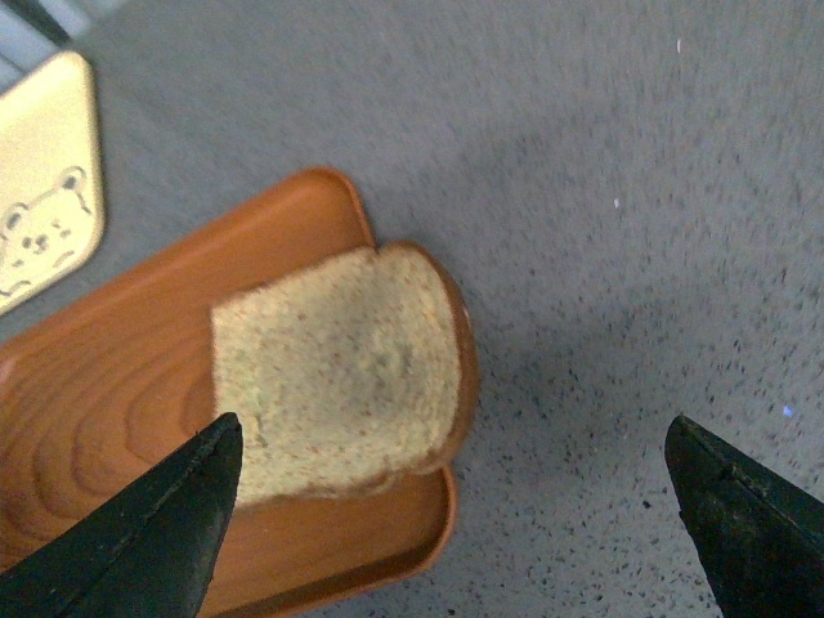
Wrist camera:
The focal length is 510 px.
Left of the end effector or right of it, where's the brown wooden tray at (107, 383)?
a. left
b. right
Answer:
a
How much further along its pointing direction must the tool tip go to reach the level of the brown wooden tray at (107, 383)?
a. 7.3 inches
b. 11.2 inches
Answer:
a
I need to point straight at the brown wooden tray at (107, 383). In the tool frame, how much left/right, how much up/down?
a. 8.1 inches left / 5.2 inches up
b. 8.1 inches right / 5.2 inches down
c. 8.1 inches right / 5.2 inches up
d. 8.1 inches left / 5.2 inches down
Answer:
d
